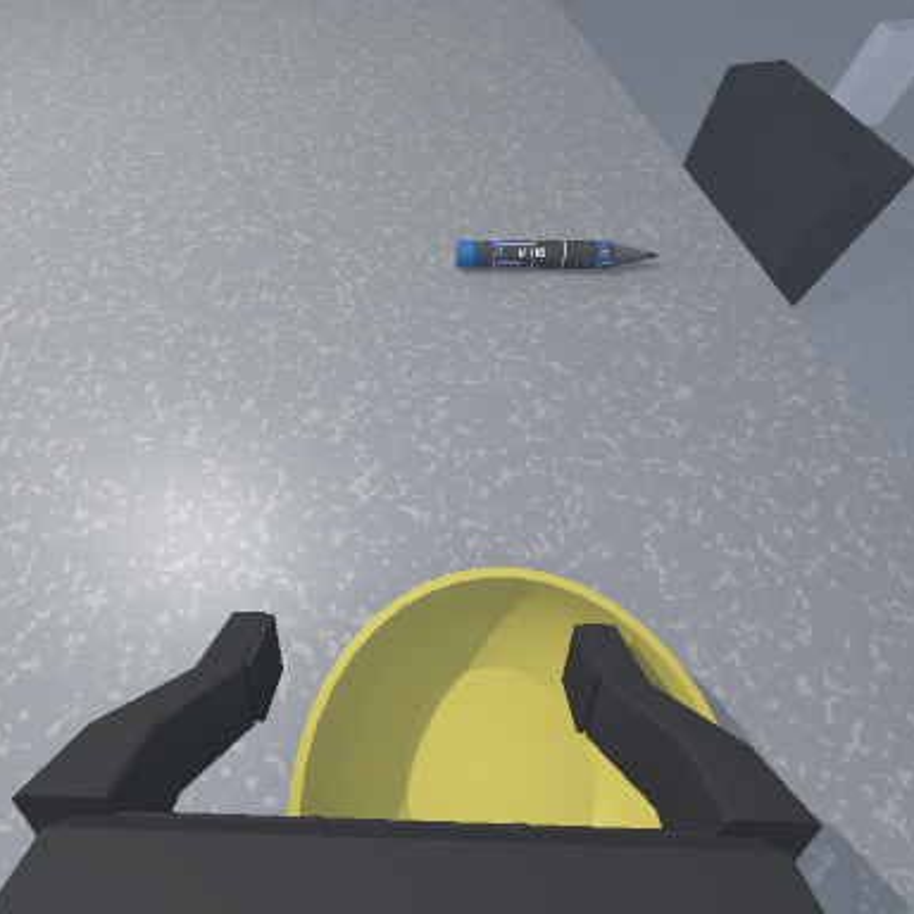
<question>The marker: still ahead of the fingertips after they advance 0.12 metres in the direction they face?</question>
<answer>Yep</answer>
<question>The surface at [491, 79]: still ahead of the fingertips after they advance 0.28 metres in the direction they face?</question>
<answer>Yep</answer>
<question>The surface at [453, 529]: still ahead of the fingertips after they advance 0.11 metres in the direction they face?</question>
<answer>Nope</answer>
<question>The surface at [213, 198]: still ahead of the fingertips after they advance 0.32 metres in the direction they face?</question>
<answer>Nope</answer>
